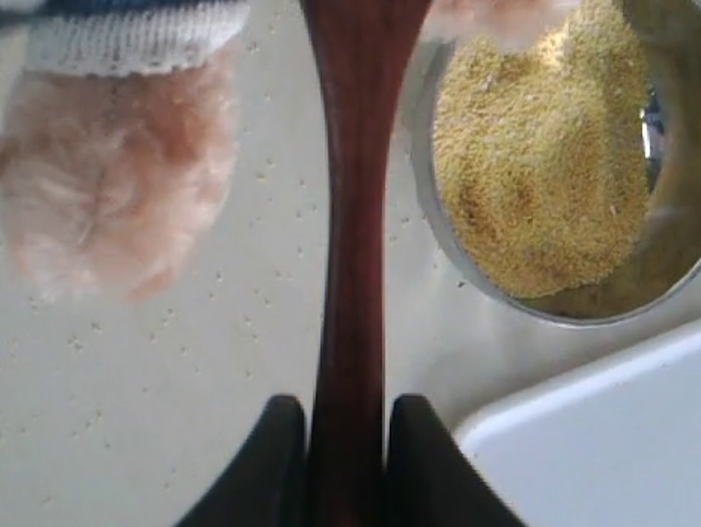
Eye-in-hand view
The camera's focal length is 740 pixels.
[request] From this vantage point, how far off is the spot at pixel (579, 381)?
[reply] Roughly 36 centimetres from the viewpoint.
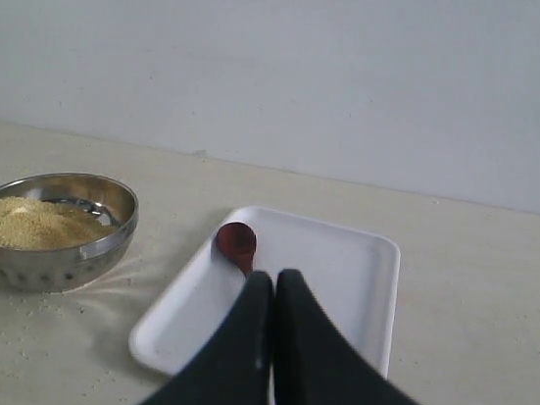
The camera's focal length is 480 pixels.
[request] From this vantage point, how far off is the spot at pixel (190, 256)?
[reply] Roughly 50 centimetres from the viewpoint.
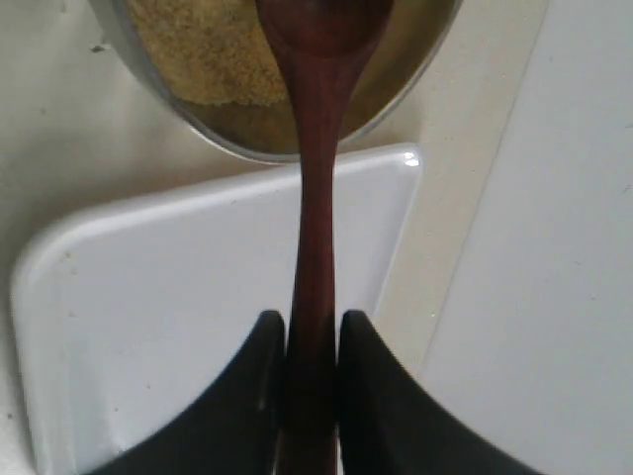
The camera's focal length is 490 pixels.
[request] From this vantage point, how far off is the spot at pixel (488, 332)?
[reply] Roughly 52 centimetres from the viewpoint.
